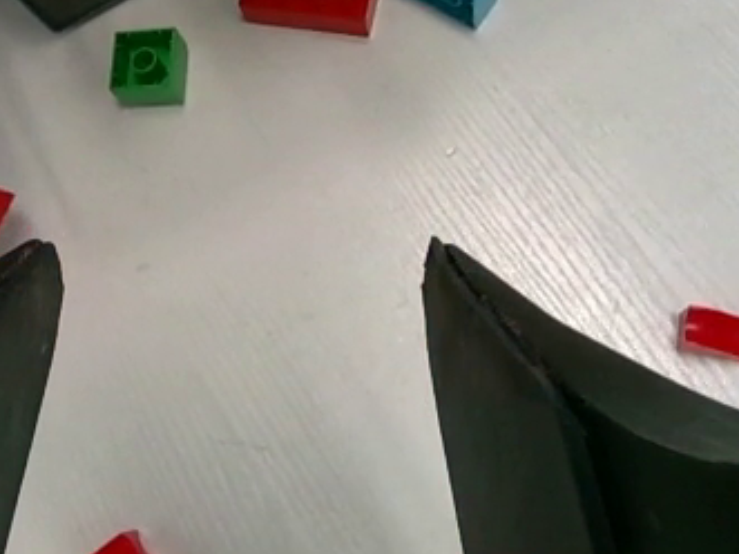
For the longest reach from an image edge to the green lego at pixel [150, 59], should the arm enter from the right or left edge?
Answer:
Right.
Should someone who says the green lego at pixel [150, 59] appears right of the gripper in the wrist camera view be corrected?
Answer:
Yes.
